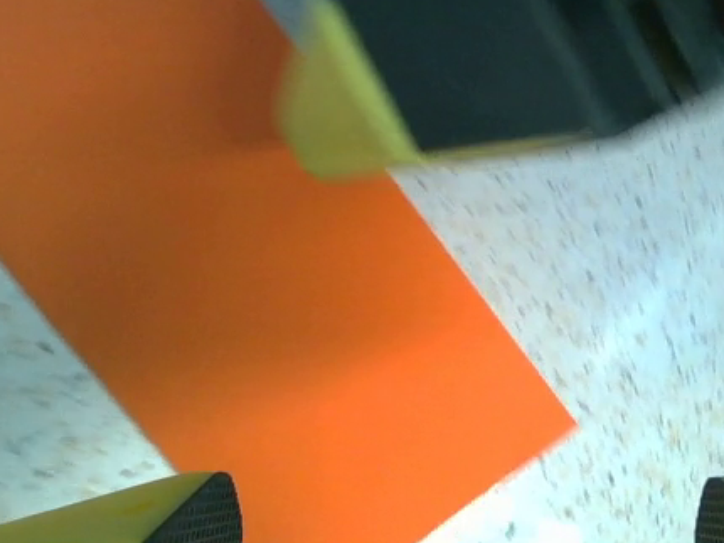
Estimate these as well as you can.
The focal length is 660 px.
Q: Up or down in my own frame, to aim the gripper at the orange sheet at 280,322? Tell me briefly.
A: It's down in the gripper's frame.
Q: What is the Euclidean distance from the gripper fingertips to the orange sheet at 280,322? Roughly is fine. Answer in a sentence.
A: Right now, the orange sheet at 280,322 is 11 cm from the gripper tips.
